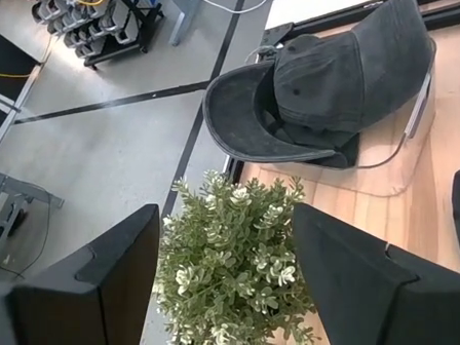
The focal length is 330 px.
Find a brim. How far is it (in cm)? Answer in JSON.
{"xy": [239, 133], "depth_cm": 45.5}
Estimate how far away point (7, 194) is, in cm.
264.3
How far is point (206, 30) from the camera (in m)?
2.608
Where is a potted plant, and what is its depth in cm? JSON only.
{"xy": [230, 288], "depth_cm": 27.3}
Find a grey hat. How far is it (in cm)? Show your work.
Location: (292, 105)
Edge pixels: (300, 36), (356, 158)
Size in pixels = √((356 − 300)² + (158 − 36)²) = 134 px
Physical size ≈ 19.2 cm
Depth = focal length × physical size / size in pixels = 330 × 19.2 / 134 = 47.3 cm
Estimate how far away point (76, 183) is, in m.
2.710
